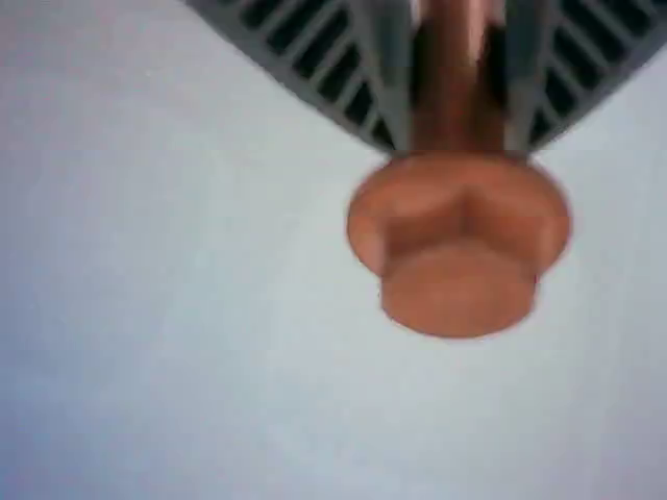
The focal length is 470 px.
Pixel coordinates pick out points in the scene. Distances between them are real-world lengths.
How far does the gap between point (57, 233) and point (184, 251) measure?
4.9cm

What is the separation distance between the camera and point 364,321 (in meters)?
0.20

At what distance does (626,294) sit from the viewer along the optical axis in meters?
0.19

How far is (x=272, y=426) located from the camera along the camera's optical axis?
0.21 m

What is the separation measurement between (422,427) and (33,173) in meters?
0.19

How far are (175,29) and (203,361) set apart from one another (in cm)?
13.0

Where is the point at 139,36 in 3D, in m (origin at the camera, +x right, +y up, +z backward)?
(-0.062, 0.071, -0.162)

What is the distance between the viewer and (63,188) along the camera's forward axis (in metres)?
0.18

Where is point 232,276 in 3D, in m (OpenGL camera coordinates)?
(-0.036, -0.013, -0.190)

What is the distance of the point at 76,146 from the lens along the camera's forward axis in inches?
6.88

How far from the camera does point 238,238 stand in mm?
185

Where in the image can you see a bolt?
(459,245)

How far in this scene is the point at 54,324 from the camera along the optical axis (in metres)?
0.20

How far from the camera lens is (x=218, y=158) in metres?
0.17

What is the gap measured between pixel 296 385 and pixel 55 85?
14.9cm
